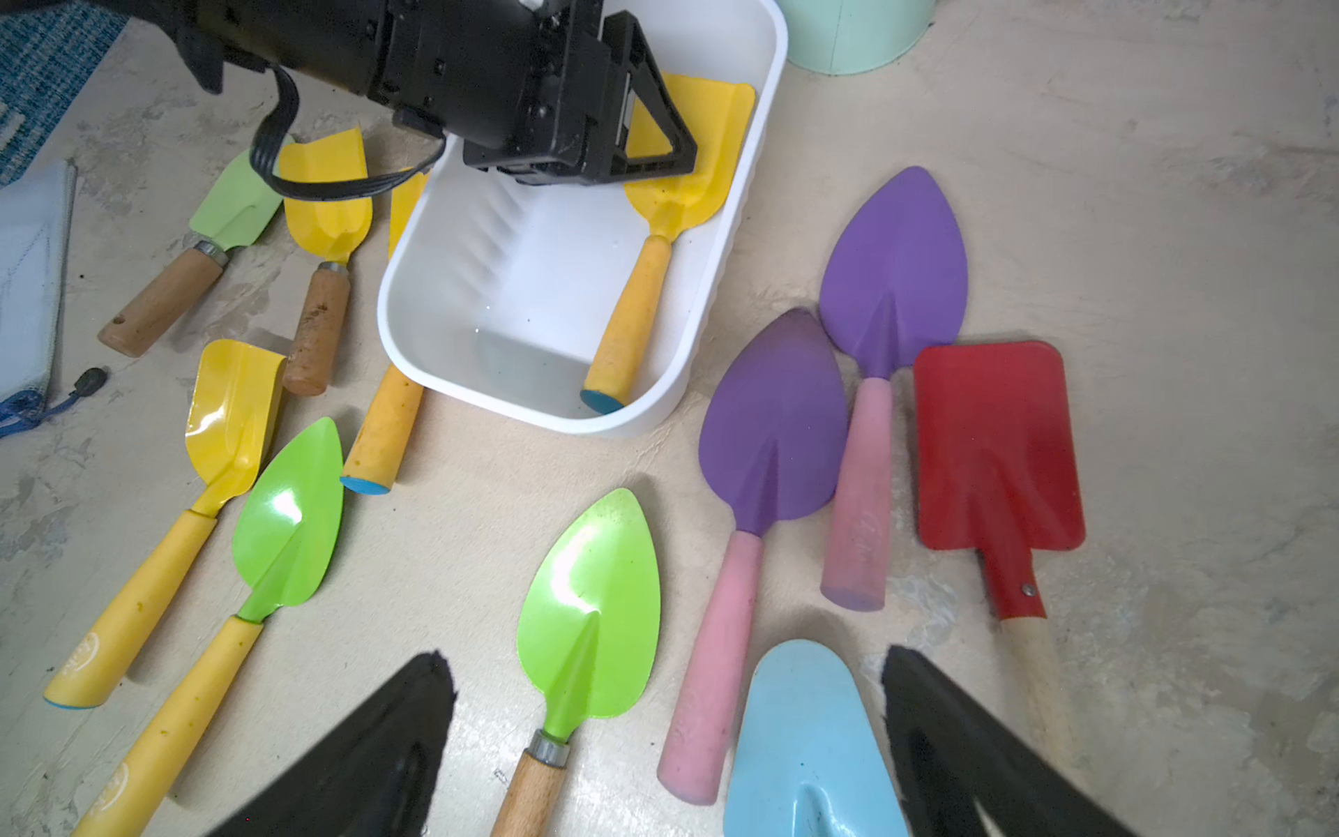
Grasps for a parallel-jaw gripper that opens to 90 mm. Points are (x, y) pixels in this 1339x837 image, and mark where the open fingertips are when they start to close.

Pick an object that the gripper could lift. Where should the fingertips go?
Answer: [[715, 513], [899, 537]]

